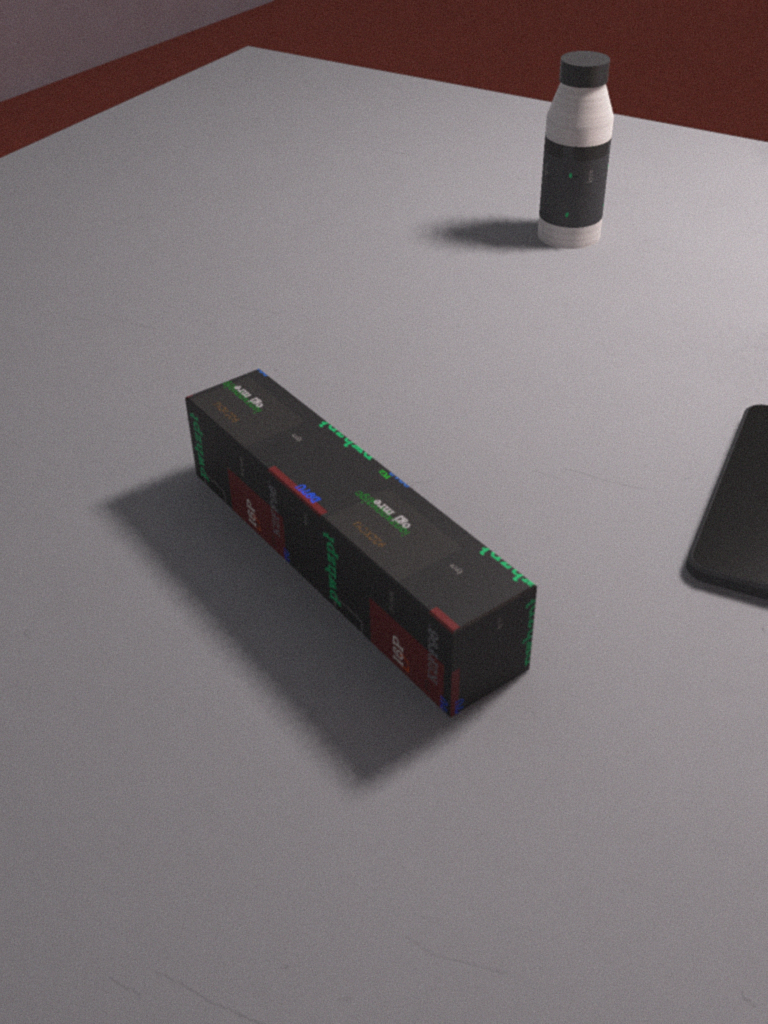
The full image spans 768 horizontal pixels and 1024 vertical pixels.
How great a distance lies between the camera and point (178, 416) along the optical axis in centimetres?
60.4

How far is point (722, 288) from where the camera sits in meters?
0.71

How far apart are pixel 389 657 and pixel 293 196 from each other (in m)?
0.47

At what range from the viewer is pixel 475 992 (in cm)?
35.3

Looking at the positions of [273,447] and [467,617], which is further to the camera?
[273,447]

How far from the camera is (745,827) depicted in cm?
39.8

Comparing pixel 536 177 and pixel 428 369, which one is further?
pixel 536 177

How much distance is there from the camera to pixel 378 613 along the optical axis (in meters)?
0.45

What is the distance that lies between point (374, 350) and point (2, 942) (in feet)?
1.27

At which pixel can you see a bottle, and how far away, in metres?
(576, 153), 0.711 metres

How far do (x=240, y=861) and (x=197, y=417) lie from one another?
22.0 centimetres

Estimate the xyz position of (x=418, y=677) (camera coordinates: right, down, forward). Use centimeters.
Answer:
(1.4, 6.6, 44.7)

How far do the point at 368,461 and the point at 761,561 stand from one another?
0.584 ft

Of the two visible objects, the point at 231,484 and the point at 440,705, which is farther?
the point at 231,484

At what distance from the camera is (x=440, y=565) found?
0.44 m

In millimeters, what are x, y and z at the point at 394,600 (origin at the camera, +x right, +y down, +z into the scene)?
(4, 34, 437)

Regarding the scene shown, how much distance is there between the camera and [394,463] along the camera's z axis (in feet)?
1.87

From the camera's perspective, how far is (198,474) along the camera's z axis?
0.56 meters
